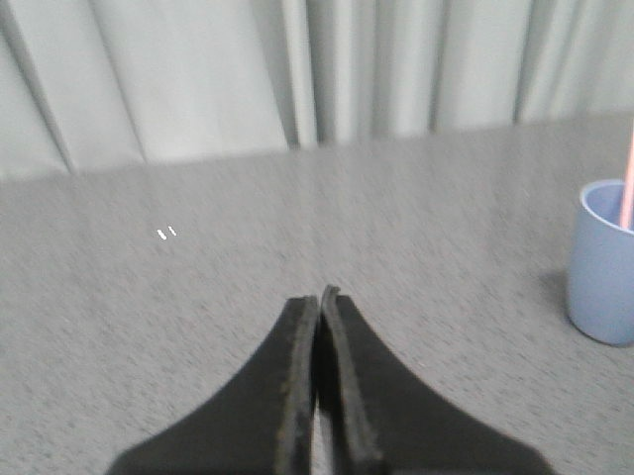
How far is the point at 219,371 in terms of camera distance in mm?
358

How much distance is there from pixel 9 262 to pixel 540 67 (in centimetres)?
72.3

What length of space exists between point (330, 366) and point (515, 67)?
0.718 meters

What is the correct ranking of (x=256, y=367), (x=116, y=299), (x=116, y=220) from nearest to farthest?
(x=256, y=367), (x=116, y=299), (x=116, y=220)

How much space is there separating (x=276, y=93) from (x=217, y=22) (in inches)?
4.70

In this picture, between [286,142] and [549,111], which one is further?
[549,111]

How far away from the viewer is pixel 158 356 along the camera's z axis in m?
0.371

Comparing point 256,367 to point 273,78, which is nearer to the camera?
point 256,367

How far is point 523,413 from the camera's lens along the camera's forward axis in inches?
12.69

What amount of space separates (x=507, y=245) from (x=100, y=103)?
0.501 metres

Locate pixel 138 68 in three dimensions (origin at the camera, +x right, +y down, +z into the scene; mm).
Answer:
(-221, -181, 601)

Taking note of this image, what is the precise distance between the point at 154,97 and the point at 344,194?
10.81 inches

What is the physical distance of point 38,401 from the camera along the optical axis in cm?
34.0

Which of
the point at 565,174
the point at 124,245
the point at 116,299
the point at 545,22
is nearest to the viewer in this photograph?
the point at 116,299

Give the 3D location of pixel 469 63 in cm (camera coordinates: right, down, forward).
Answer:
(21.9, -22.0, 70.7)

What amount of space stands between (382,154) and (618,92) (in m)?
0.440

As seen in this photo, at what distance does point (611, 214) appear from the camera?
375 millimetres

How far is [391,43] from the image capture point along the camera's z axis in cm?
67.7

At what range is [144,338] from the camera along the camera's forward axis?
388mm

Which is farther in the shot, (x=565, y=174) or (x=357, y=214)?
(x=565, y=174)

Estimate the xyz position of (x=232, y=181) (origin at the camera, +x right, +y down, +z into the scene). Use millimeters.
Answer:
(-109, -43, 616)

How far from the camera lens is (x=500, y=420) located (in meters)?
0.319

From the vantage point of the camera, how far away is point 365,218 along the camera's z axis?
0.536 meters
